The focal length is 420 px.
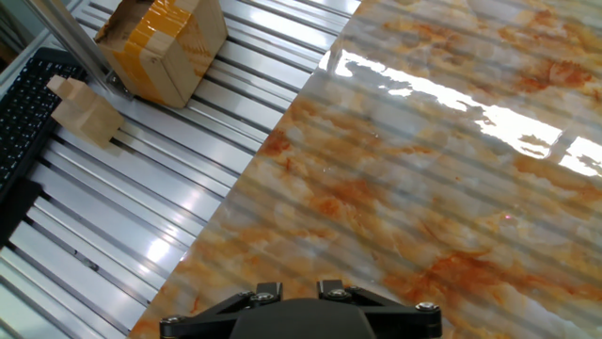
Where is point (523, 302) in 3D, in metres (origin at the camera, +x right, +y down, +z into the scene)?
(0.248, 0.144, 0.483)

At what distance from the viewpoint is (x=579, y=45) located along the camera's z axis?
2.010ft

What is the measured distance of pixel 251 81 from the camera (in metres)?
0.669

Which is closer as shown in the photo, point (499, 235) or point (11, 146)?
point (499, 235)

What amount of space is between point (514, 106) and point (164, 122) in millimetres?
512

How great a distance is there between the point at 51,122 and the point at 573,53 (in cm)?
79.1

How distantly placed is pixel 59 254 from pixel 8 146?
0.206m

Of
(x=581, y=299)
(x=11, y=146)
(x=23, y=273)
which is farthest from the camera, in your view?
(x=11, y=146)

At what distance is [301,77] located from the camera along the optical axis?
25.94 inches

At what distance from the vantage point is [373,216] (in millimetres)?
549

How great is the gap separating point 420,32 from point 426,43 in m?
0.024

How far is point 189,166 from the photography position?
61.9 centimetres

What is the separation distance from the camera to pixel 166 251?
56.9cm

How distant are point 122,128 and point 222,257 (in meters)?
0.276

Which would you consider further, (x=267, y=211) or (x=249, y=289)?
(x=267, y=211)

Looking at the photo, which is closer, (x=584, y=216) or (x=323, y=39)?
(x=584, y=216)

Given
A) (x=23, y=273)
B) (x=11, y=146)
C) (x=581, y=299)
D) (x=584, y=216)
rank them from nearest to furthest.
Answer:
(x=581, y=299) < (x=584, y=216) < (x=23, y=273) < (x=11, y=146)

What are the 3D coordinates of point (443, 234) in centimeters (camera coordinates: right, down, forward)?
(17.2, 7.2, 52.8)

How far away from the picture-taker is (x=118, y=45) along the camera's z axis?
57.3 centimetres

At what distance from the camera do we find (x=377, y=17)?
0.687 metres

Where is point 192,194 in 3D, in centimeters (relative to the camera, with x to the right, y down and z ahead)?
(-15.8, 2.6, 59.9)

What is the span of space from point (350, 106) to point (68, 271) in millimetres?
453

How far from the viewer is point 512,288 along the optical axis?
49.1 cm
